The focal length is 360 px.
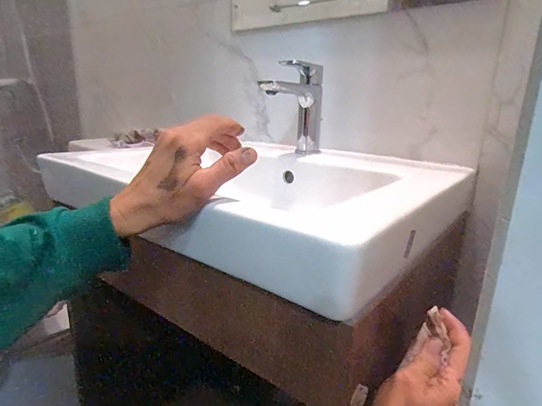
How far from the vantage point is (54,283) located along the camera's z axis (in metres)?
0.339

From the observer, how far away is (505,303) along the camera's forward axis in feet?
0.285

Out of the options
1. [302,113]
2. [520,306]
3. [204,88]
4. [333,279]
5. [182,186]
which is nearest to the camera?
[520,306]

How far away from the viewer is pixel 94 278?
0.356 m

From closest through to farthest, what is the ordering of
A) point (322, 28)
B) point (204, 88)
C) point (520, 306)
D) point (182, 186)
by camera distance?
1. point (520, 306)
2. point (182, 186)
3. point (322, 28)
4. point (204, 88)

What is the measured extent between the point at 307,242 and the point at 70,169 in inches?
18.09

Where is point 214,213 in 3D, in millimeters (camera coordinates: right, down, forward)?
(-52, 10, 328)

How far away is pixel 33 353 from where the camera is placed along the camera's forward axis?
2.483 feet

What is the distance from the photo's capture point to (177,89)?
102.9 centimetres

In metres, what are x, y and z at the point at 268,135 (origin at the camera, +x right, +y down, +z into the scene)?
(-0.007, -0.158, 0.836)

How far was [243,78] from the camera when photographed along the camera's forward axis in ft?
2.844

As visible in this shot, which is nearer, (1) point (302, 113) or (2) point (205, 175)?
(2) point (205, 175)

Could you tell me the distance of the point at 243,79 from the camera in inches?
34.18

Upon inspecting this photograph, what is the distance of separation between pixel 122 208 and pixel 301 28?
23.62 inches

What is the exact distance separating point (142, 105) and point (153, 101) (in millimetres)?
70

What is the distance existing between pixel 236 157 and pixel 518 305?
0.272 meters

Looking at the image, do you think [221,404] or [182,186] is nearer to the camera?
[182,186]

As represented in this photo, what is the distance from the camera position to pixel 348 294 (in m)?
0.268

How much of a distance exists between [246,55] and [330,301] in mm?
684

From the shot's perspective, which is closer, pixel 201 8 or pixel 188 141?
pixel 188 141

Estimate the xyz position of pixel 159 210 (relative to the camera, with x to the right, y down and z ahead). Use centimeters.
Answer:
(-9.9, 0.7, 32.0)

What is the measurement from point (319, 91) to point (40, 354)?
0.785 meters

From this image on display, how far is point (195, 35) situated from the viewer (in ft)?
3.062
